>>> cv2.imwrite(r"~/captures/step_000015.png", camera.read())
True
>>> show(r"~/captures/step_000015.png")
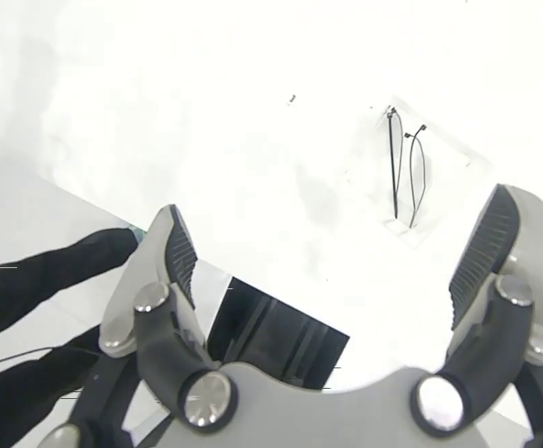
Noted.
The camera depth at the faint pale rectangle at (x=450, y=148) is 9.3 in.
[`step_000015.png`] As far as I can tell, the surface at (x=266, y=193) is 12.7 in from the camera.
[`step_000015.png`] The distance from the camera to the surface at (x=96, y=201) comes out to 16.3 in.
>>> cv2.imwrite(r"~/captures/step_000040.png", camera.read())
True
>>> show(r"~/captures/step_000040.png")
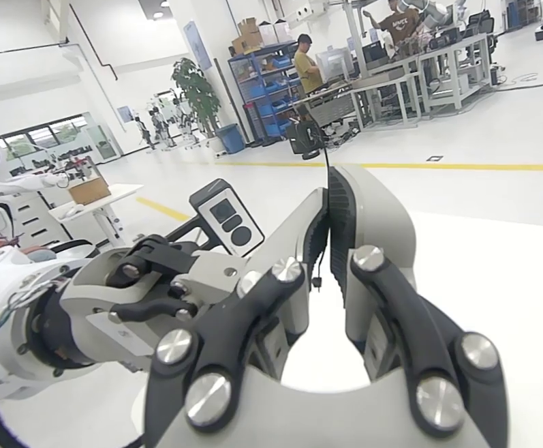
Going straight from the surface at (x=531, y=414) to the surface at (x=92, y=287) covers 15.1 in.
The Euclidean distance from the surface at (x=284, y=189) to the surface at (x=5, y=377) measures 120.0 in.
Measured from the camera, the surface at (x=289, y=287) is 3.3 in away.
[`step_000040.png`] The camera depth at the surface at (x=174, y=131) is 270.2 in.
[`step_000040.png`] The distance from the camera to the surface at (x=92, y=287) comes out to 7.6 in.
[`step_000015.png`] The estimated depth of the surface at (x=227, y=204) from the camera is 13.6 in.
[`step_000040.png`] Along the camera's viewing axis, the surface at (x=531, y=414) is 10.8 in out.
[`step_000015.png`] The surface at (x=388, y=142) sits 10.1 in from the camera.
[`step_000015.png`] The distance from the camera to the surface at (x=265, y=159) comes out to 12.3 in.
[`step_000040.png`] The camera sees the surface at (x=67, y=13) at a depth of 247.4 in.
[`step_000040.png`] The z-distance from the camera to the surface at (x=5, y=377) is 9.3 in.
